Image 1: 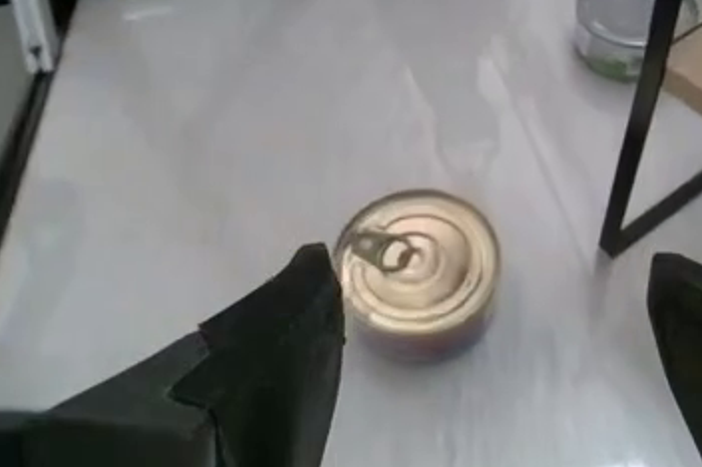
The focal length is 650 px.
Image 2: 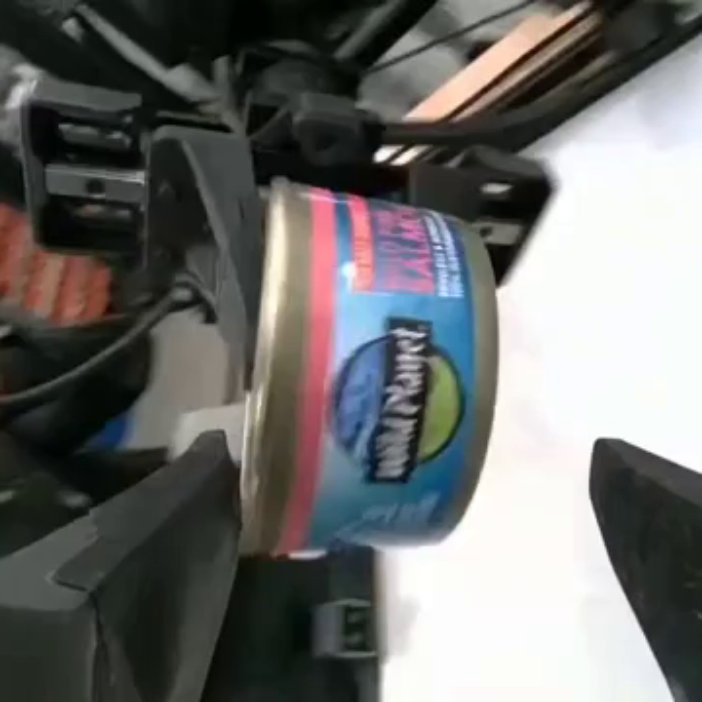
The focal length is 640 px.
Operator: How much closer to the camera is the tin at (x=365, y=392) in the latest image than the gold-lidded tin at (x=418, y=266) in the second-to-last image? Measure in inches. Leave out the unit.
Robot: 8.8
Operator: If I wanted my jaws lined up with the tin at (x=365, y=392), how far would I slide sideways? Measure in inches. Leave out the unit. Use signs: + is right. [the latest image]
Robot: -0.4
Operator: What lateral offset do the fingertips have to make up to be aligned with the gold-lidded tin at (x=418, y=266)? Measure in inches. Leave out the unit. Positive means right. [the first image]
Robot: -0.9
